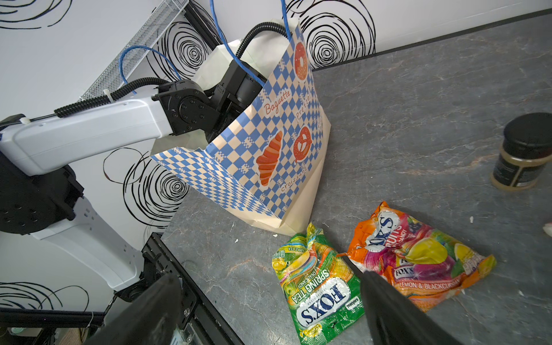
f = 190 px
The surface at <186, 271> and the surface at <362, 191>: distance? Use cm. Digits only. 49.9
Roughly how far is the surface at <188, 219> from the surface at <263, 93> in the actual scene? Use cm. Digits only. 56.9
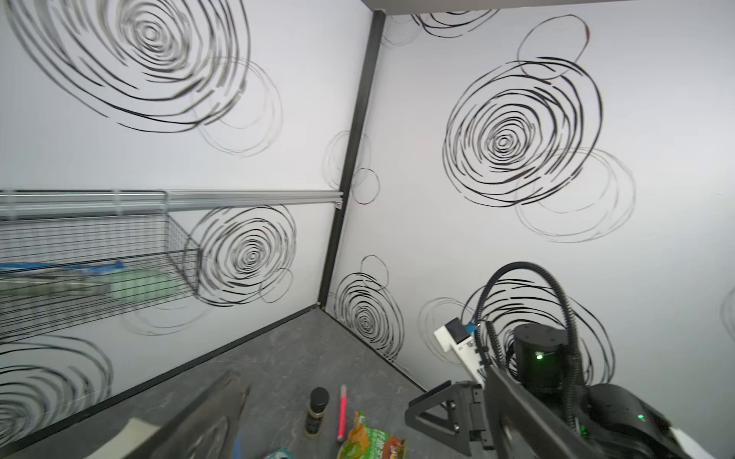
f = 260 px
The surface at <423, 219> and the surface at <658, 257>: distance? Use cm. Digits only. 47.7
Roughly how far is the surface at <146, 71> from the surface at <368, 43> in the actual scene? Use cm. Digits only. 58.9
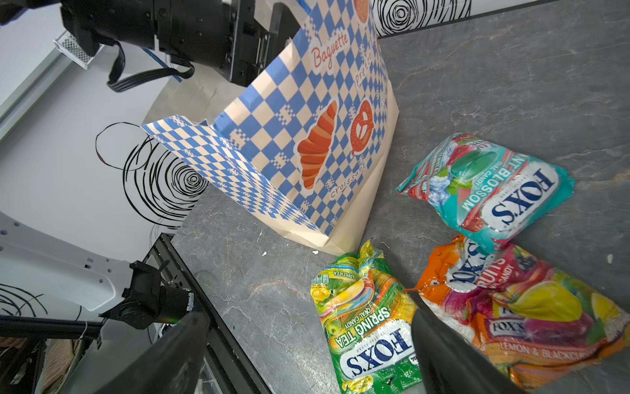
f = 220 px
The surface at <364, 241> and the surface at <338, 310>: distance? Use cm. Digits only. 11.1
Roughly how far is the surface at <107, 297> from the surface at <333, 195> in the actual scene? Use cm. Digits only. 37.2
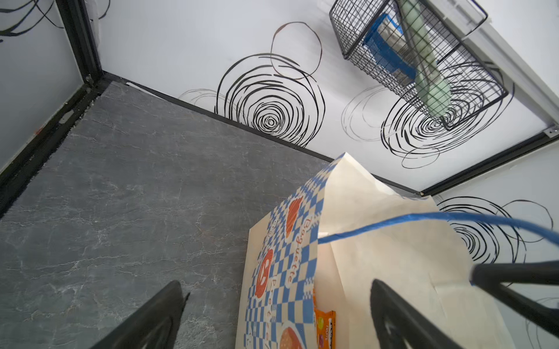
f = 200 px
The surface at <213, 239> and the surface at <155, 270>: distance? Use cm. Digits only. 9.8
Roughly how far is the surface at <204, 37> from the surface at <123, 93> in the actual scene? Use cm. Digits only. 21.5
